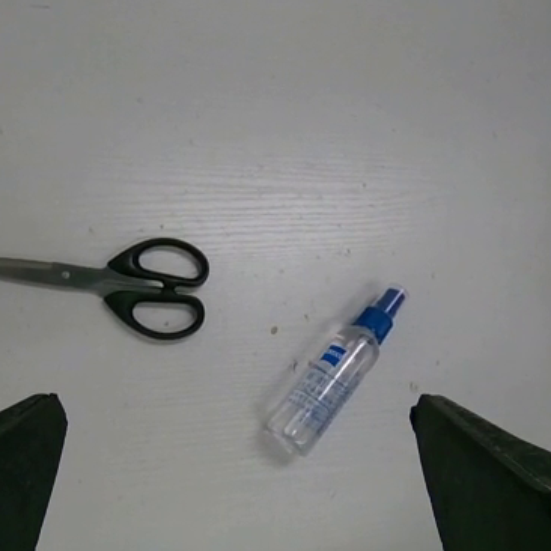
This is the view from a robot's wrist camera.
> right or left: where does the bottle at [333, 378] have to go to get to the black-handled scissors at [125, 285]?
left
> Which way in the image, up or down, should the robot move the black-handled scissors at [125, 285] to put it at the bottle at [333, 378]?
down
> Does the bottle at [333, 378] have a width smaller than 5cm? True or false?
true
